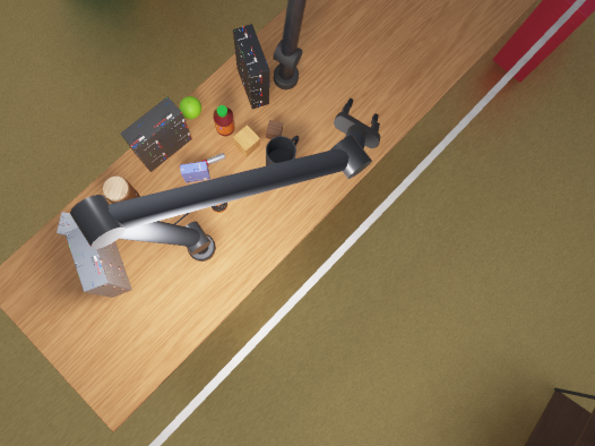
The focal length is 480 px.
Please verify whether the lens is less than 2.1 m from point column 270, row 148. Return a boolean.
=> True
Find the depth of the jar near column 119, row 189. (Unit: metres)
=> Close to 1.30 m.
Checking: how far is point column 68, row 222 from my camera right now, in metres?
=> Around 1.37 m.
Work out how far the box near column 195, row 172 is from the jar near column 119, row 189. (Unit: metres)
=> Around 0.21 m, point to point.
